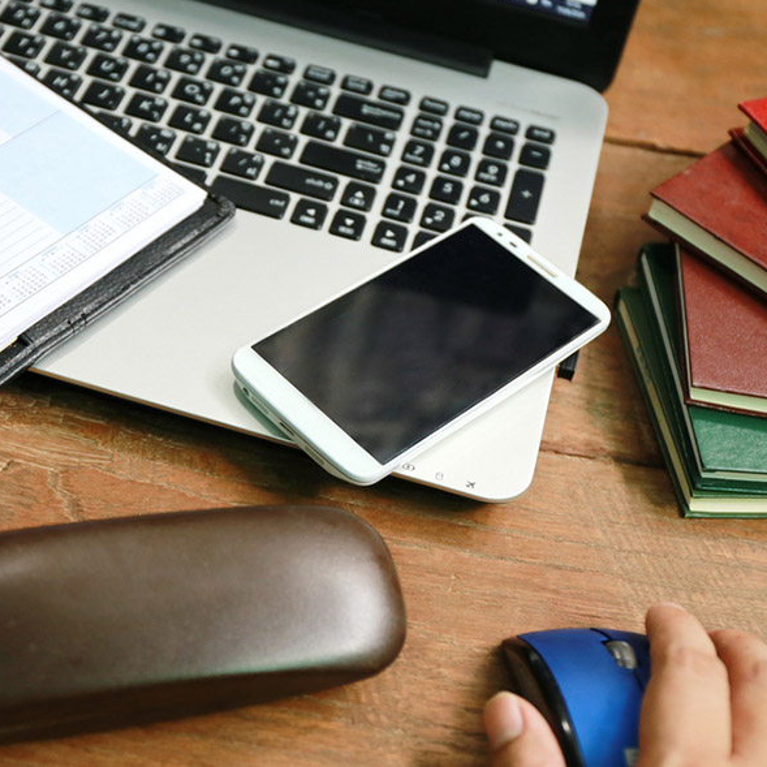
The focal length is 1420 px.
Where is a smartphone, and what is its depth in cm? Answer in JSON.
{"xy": [417, 349], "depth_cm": 50.3}
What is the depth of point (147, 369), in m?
0.503
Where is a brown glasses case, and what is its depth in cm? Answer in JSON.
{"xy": [128, 620], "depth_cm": 41.7}
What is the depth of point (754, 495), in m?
0.507
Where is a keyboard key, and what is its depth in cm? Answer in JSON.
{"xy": [343, 162], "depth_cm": 57.4}
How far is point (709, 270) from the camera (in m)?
0.539
